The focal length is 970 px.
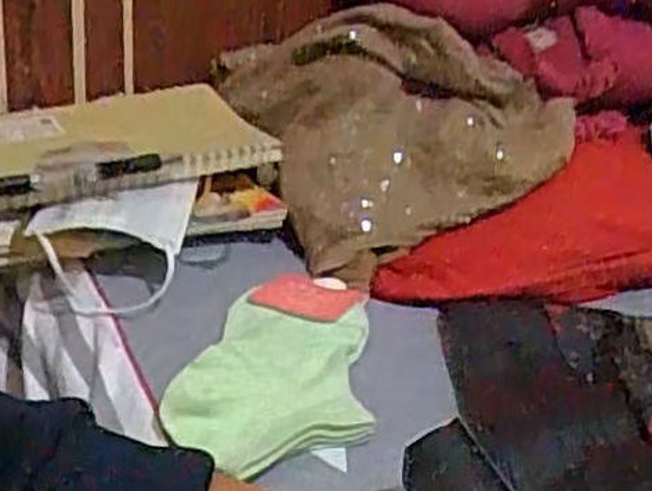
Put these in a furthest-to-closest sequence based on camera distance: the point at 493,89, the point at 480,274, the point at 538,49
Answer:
the point at 538,49, the point at 493,89, the point at 480,274

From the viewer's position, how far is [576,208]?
71.3cm

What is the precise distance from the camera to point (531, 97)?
2.526ft

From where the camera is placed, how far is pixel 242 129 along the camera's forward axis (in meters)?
0.657

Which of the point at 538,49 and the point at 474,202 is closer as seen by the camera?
the point at 474,202

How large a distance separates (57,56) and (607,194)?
414 mm

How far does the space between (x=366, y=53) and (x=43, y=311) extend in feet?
0.929

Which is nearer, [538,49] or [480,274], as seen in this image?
[480,274]

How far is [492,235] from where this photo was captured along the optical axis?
66.1 centimetres

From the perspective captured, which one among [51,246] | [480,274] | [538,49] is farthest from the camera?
[538,49]

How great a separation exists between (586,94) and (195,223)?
1.181 ft

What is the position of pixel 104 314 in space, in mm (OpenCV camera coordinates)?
(-125, 39, 551)

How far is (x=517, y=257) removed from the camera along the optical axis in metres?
0.658

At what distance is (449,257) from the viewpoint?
2.143 feet

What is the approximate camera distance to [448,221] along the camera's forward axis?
65.9 cm

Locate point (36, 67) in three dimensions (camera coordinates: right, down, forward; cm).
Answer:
(-18.8, -11.6, 64.1)

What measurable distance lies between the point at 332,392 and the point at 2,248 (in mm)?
207

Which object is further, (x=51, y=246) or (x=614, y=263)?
(x=614, y=263)

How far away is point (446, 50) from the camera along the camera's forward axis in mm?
654

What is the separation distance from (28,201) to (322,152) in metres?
0.196

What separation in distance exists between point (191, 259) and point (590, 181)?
12.51 inches

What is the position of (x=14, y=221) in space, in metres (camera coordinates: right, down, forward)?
(-0.176, -0.013, 0.554)

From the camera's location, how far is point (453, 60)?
66.7 cm
